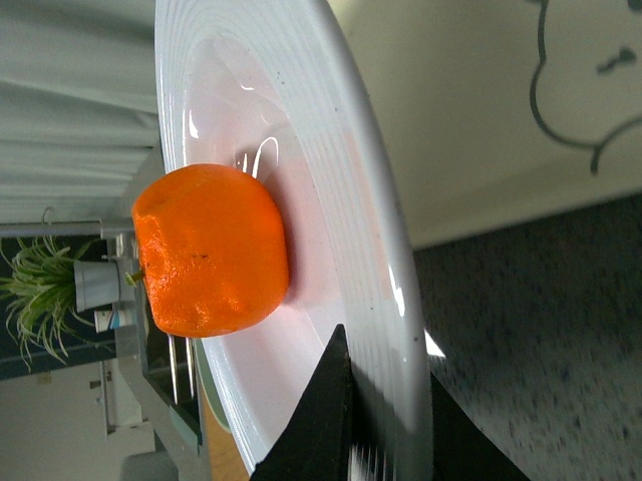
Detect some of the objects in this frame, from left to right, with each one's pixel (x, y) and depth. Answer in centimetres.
1. white curtain: [78, 108]; 60.1 cm
2. orange mandarin: [213, 256]; 14.0 cm

